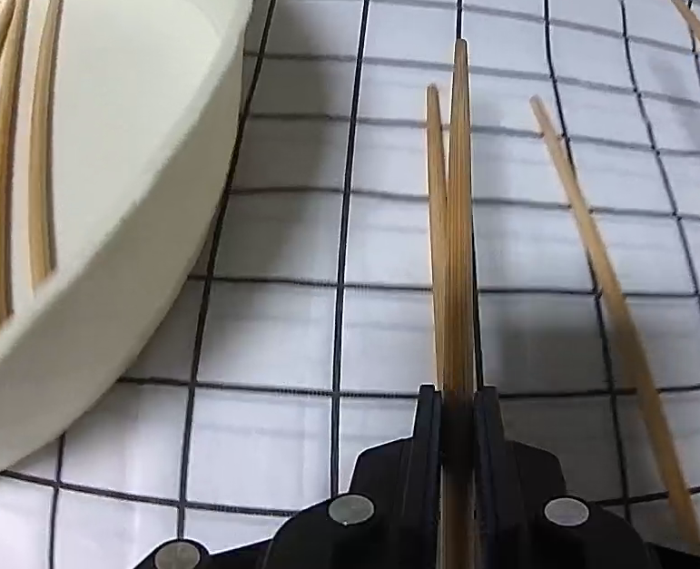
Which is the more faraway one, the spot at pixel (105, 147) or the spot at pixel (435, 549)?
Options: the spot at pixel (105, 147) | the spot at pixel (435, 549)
the spot at pixel (105, 147)
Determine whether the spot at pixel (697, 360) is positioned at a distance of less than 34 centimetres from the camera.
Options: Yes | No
Yes
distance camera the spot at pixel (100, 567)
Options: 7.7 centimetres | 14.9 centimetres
14.9 centimetres
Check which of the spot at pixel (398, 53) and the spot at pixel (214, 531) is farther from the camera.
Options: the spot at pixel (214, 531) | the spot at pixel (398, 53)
the spot at pixel (398, 53)
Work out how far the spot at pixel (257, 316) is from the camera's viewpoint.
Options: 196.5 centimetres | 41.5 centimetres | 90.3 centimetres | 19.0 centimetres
19.0 centimetres
